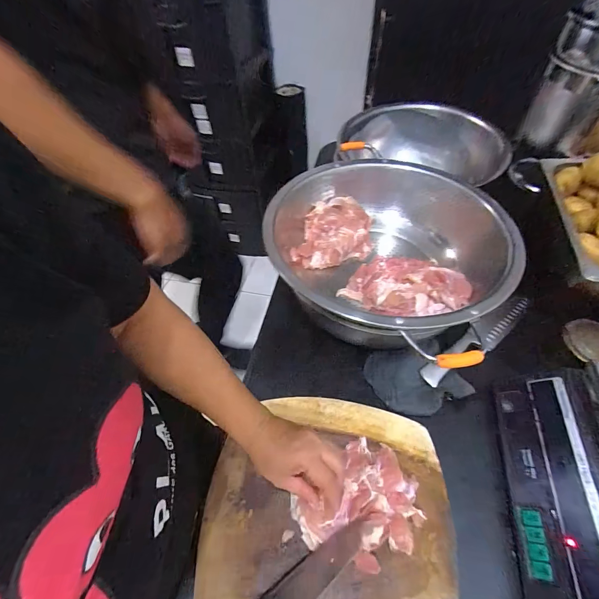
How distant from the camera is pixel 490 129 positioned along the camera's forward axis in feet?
2.371

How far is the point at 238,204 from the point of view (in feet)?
4.791

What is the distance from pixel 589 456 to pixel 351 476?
27.3 centimetres

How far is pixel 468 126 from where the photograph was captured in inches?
28.93

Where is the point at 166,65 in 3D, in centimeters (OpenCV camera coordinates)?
(-42.5, -74.9, 101.1)

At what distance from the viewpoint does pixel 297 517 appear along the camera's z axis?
0.386 metres

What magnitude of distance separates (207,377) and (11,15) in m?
0.748

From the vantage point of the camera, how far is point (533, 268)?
0.624 meters

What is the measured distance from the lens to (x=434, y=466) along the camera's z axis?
41.5 cm

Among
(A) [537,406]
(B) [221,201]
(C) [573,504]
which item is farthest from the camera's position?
(B) [221,201]

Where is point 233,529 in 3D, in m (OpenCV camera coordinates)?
(-0.080, 0.278, 0.382)

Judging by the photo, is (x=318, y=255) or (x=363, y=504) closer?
(x=363, y=504)

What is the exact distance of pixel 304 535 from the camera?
0.376m

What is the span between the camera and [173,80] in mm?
1053

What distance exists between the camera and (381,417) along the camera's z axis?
0.456 meters

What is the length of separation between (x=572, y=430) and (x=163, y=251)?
663mm

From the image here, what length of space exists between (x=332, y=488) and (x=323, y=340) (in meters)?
0.237

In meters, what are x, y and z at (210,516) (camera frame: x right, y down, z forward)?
(-0.110, 0.267, 0.389)

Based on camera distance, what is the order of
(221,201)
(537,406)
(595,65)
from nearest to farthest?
(537,406) → (595,65) → (221,201)

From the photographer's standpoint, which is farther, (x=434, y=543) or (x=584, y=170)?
(x=584, y=170)

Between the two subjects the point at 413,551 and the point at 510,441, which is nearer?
the point at 413,551

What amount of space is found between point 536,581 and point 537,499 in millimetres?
80

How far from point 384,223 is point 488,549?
1.744 ft
